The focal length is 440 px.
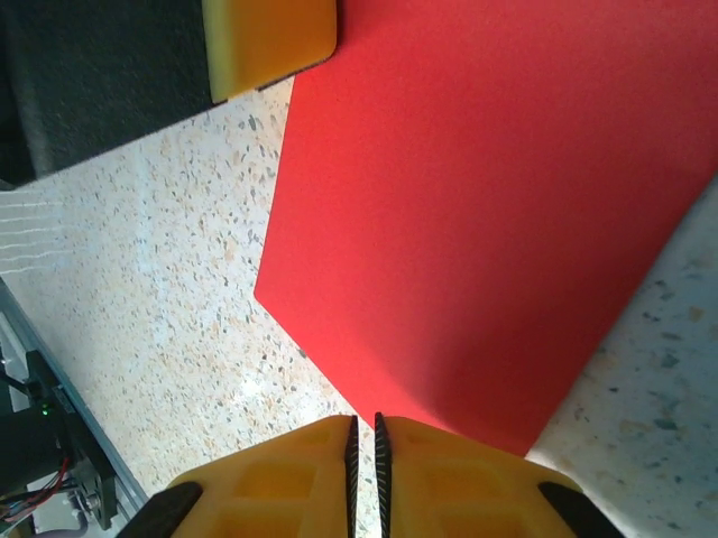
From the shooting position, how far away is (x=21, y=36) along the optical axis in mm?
69

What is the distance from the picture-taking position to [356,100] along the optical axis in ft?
0.354

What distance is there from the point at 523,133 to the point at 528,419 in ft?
0.193

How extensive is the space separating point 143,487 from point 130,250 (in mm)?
176

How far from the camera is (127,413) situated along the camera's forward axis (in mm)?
285

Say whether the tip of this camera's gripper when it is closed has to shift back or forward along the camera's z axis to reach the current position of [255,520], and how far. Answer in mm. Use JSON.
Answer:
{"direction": "back", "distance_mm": 36}

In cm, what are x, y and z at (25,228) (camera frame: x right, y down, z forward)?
(-29.5, -4.0, 38.2)

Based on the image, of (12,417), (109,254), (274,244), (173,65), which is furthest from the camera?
(12,417)

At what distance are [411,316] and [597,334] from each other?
0.043 m

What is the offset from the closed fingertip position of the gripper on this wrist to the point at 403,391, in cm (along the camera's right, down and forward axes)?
(1.0, -0.3, 2.4)

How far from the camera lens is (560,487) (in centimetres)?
6.1

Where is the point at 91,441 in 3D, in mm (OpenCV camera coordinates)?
(-224, 140, 362)

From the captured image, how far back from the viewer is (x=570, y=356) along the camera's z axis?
85 millimetres

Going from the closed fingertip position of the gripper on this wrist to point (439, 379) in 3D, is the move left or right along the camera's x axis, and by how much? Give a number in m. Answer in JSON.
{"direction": "right", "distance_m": 0.018}

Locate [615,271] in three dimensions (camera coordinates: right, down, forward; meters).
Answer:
(0.045, 0.000, 0.077)

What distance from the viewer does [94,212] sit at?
25.2cm

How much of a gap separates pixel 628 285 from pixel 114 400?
32.1 centimetres

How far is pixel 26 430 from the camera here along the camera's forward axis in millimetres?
365

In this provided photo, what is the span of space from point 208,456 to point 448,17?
20.8cm

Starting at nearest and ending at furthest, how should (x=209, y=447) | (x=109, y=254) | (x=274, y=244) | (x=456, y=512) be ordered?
(x=456, y=512)
(x=274, y=244)
(x=209, y=447)
(x=109, y=254)

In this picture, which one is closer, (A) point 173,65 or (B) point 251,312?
(A) point 173,65

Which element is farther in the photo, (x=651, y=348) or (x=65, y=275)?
(x=65, y=275)

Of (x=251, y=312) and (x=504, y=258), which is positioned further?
(x=251, y=312)

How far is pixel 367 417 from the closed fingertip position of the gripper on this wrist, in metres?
0.036

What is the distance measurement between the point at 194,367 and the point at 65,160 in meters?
0.139

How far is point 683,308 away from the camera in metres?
0.071

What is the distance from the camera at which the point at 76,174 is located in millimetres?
261
